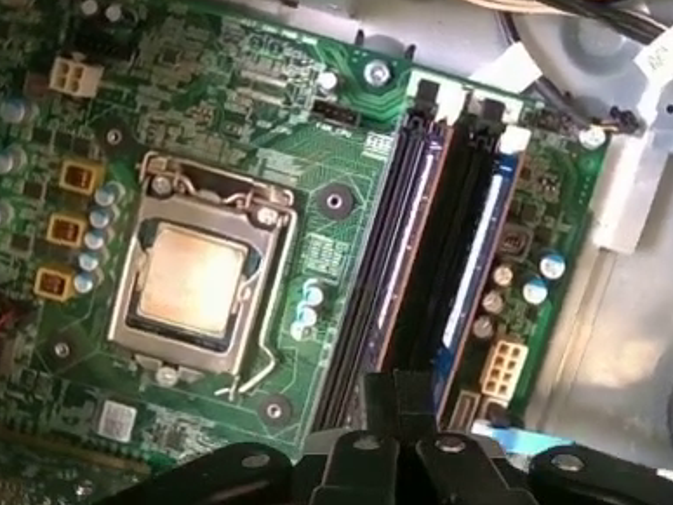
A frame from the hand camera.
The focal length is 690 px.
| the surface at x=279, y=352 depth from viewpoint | 23.5 cm |
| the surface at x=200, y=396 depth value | 23.8 cm |
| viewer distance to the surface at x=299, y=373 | 23.6 cm |
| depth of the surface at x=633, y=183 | 22.6 cm |
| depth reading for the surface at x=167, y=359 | 23.2 cm |
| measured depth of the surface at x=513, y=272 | 22.1 cm |
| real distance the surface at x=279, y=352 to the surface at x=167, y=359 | 3.7 cm |
